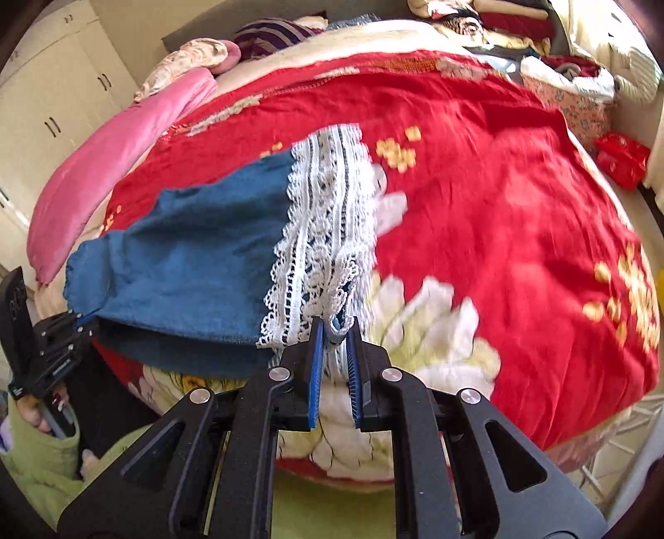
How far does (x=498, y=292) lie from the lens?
14.3 centimetres

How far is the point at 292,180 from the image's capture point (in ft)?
0.72

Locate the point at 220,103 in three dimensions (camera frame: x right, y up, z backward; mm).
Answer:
(-311, 454, -564)

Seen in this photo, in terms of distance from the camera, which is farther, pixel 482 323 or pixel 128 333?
pixel 128 333

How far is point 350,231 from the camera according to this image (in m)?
0.17

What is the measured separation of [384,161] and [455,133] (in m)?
0.09

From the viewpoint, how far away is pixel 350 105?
0.33m

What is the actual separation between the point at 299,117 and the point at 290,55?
86.0 centimetres

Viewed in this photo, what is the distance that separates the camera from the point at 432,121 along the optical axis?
238 millimetres

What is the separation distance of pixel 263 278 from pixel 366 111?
0.867 feet

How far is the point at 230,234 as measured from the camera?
22.3 centimetres

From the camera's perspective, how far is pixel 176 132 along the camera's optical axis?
559 mm

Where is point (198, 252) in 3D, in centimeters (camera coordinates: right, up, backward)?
(-12.9, 1.2, -22.6)

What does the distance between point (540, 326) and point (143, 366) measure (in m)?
0.35

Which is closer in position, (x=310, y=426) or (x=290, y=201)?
(x=310, y=426)

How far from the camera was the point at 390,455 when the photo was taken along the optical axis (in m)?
0.12

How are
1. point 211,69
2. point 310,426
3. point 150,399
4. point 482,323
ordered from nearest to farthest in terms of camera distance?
point 310,426
point 482,323
point 150,399
point 211,69

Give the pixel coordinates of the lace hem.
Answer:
(324, 232)
